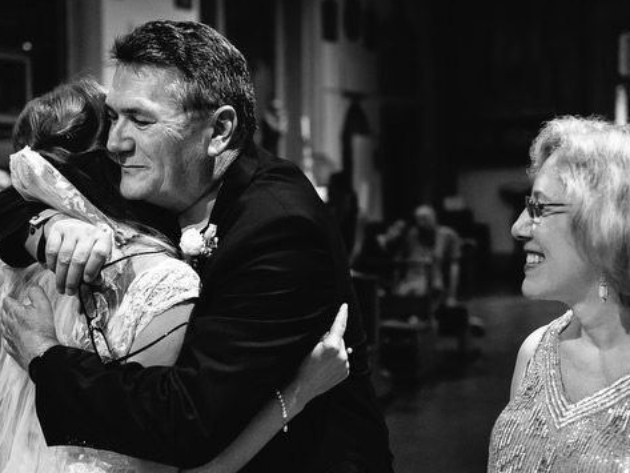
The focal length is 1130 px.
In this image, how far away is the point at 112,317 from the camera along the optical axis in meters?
1.74

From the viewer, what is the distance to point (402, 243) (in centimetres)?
1048

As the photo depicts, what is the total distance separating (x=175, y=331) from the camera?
5.56 feet

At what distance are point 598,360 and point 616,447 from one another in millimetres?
143

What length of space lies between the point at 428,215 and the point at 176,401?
9.04 meters

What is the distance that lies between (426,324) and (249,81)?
24.3 feet

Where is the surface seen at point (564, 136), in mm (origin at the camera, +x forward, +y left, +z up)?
(1646, -355, 142)

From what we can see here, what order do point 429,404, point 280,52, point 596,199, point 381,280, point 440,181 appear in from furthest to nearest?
point 440,181, point 280,52, point 381,280, point 429,404, point 596,199

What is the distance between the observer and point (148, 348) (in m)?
1.69

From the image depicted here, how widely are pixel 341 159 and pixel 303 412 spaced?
12771 millimetres

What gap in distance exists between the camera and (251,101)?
1840 millimetres

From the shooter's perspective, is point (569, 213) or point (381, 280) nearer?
point (569, 213)

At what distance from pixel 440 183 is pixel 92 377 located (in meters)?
15.6

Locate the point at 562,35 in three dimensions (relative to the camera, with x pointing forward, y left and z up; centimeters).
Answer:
(1656, -353, 287)

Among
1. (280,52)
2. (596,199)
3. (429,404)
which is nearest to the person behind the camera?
(596,199)

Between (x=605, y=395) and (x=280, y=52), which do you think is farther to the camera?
(x=280, y=52)

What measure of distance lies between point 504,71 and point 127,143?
51.4ft

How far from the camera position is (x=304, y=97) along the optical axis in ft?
45.4

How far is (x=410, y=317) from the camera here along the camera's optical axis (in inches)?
356

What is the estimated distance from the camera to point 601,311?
63.6 inches

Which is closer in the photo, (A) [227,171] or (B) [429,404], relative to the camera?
(A) [227,171]

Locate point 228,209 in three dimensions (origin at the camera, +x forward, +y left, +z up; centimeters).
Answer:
(177, 14, 4)

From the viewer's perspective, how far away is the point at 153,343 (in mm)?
1690
